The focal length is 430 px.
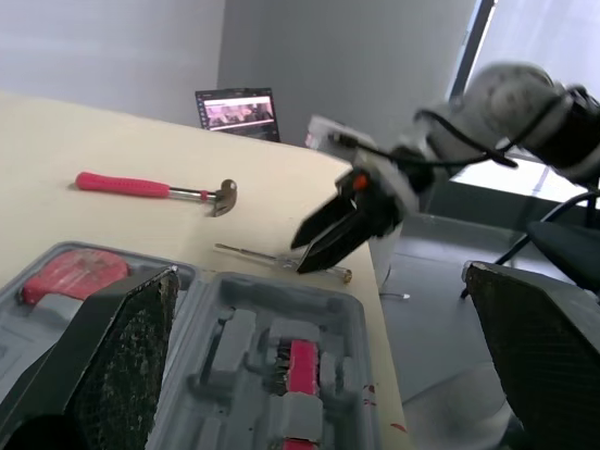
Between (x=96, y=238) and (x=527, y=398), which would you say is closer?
(x=527, y=398)

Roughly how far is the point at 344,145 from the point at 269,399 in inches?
8.04

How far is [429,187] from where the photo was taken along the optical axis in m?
0.354

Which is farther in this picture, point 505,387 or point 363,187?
point 363,187

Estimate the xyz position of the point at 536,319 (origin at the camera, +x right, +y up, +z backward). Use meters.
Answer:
(0.042, -0.017, -0.076)

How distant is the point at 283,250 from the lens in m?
0.402

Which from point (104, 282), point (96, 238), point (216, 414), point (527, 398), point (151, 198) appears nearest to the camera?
point (527, 398)

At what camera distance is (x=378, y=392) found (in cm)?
26.7

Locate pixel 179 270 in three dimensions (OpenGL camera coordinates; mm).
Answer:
(-90, -34, -320)

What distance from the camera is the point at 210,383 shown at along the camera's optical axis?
23.6cm

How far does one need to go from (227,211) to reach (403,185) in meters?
0.202

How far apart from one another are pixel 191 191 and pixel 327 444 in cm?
33.0

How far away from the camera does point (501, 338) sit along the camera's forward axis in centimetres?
8.8

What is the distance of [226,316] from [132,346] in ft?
0.736

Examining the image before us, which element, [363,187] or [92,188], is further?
[92,188]

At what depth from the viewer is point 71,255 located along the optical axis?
0.305 meters

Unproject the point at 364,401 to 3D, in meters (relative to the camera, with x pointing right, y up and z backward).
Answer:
(0.036, -0.098, -0.236)

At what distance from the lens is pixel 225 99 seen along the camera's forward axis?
1.033m

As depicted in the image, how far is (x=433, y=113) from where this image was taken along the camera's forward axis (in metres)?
0.363

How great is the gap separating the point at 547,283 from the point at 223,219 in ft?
1.276

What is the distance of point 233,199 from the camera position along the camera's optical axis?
0.478 m

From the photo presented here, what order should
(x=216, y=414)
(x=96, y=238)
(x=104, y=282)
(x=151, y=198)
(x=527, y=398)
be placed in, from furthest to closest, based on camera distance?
(x=151, y=198) → (x=96, y=238) → (x=104, y=282) → (x=216, y=414) → (x=527, y=398)
